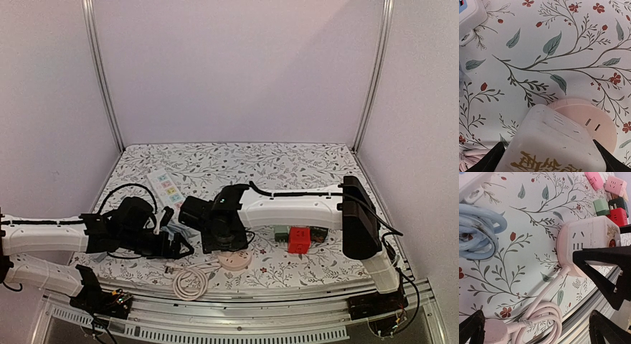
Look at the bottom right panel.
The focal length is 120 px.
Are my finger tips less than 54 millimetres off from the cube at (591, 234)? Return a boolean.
False
